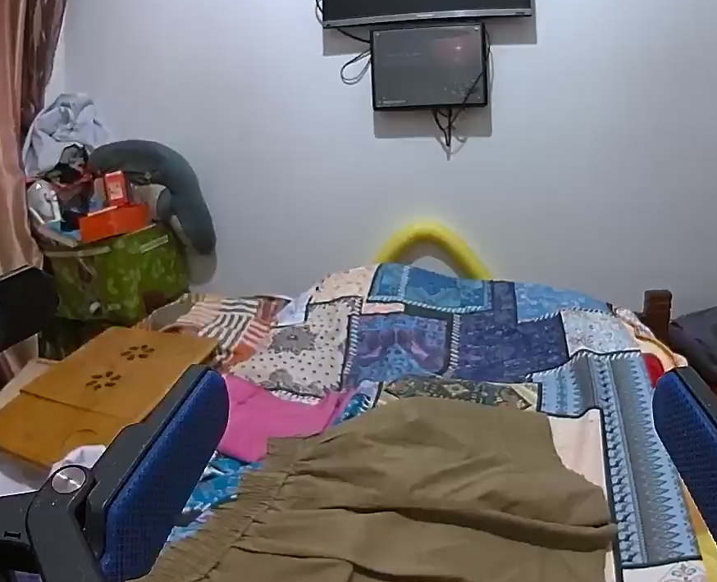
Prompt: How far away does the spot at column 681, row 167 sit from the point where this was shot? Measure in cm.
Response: 152.0 centimeters.

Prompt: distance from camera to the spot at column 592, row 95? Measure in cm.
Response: 151.9 centimeters.

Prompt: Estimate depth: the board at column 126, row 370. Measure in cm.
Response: 97.5 centimeters.

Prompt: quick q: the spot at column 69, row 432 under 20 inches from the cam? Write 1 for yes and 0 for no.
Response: 0

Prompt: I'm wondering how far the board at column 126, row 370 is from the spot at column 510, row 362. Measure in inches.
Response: 29.7 inches.

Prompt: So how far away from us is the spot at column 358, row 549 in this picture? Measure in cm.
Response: 38.6 centimeters.

